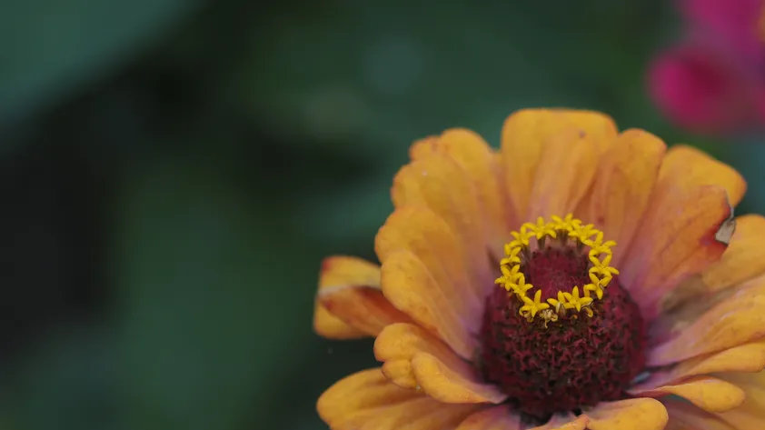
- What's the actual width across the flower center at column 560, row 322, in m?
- 0.020 meters
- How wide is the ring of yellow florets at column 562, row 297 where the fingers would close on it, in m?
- 0.015 meters
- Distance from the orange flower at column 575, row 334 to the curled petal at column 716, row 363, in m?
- 0.022 meters
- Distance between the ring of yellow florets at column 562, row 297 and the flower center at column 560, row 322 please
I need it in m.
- 0.004 meters
